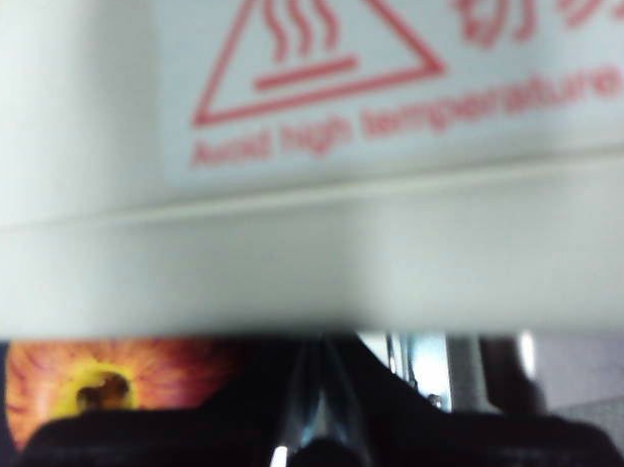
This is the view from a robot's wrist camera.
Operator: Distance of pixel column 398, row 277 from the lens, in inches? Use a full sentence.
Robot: The z-distance from the camera to pixel column 398, row 277 is 3.7 inches.
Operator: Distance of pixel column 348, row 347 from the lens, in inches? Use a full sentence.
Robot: The z-distance from the camera to pixel column 348, row 347 is 4.1 inches.
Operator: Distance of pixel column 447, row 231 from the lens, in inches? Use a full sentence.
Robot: The z-distance from the camera to pixel column 447, row 231 is 3.7 inches.
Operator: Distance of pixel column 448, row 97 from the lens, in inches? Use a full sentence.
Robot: The z-distance from the camera to pixel column 448, row 97 is 3.6 inches.
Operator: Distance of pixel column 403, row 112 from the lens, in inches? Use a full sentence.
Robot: The z-distance from the camera to pixel column 403, row 112 is 3.7 inches.
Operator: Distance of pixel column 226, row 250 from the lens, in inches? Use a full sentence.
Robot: The z-distance from the camera to pixel column 226, row 250 is 4.1 inches.
